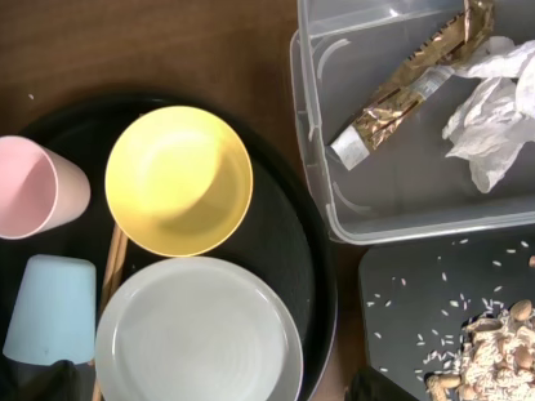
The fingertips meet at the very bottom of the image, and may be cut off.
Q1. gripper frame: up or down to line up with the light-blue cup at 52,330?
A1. Down

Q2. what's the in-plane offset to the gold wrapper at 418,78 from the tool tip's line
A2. Right by 16 cm, up by 4 cm

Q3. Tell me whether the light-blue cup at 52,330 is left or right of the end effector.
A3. Left

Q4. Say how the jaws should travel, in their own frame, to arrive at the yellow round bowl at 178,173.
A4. Left by 3 cm, down by 4 cm, forward by 29 cm

